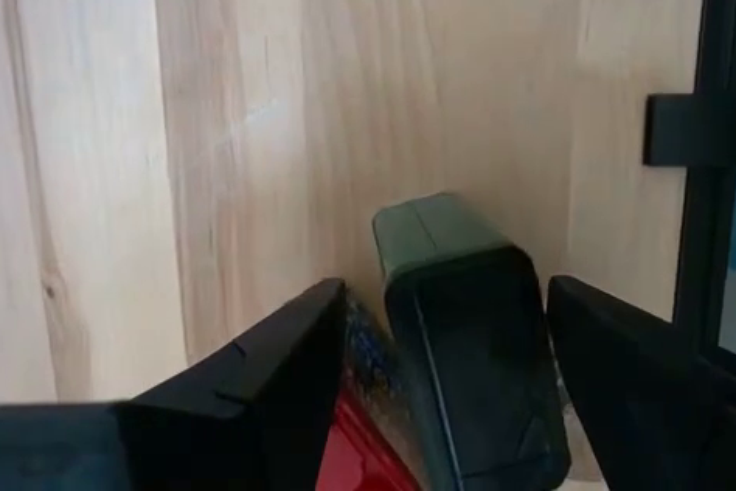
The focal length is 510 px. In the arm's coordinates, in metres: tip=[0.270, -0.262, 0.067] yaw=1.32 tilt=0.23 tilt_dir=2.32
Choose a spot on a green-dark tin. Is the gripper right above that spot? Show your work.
Green-dark tin: at (460, 337)
Going straight down, the gripper lands at: (440, 304)
Offset right in the picture ≈ 0.002 m
Offset up in the picture ≈ -0.004 m
Picture right, in the arm's axes = (cos(yaw), sin(yaw)) = (cos(1.32), sin(1.32)) = (0.248, 0.969)
Picture up, in the arm's axes = (-sin(yaw), cos(yaw)) = (-0.969, 0.248)
Move = offset right × picture right + offset up × picture up = 0.002 × (0.248, 0.969) + (-0.004) × (-0.969, 0.248) = (0.004, 0.001) m
Target = tip + move = (0.270, -0.262) + (0.004, 0.001) = (0.274, -0.261) m
Distance to move = √(0.004² + 0.001²) = 0.004 m
Lined up (within 0.02 m)? 0.004 < 0.02, so yes
